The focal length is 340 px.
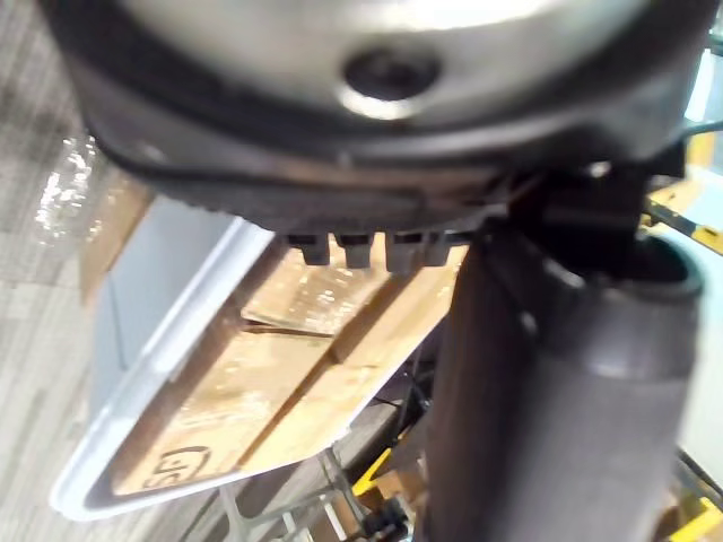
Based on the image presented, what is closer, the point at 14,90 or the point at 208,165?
the point at 208,165

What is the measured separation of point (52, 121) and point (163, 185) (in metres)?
0.829

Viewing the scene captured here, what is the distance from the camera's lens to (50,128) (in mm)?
607

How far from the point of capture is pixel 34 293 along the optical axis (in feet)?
2.613

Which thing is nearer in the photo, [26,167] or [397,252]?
[397,252]

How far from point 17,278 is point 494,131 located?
3.591 feet

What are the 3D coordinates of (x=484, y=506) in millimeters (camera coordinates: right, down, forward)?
(18, 35, 55)

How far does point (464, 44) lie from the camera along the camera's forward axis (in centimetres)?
3.9

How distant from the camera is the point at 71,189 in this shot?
689mm

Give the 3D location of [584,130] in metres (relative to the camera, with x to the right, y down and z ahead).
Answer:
(0.027, -0.020, 0.043)

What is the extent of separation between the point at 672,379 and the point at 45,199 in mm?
974

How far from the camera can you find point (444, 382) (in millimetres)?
67

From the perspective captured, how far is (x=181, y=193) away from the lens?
59 mm

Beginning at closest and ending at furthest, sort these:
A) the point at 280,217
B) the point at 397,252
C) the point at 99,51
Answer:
the point at 99,51, the point at 280,217, the point at 397,252

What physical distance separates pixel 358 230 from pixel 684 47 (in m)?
0.060

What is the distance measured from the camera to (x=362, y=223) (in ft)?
0.232

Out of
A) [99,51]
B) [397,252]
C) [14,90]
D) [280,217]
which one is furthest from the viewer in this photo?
[14,90]

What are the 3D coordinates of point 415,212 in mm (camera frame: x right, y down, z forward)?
(7, -14, 61)

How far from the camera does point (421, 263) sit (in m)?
0.124

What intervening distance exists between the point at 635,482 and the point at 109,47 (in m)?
0.089

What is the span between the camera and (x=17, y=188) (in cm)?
64.2

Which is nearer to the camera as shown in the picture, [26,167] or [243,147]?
[243,147]

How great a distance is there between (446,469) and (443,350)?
0.073 ft
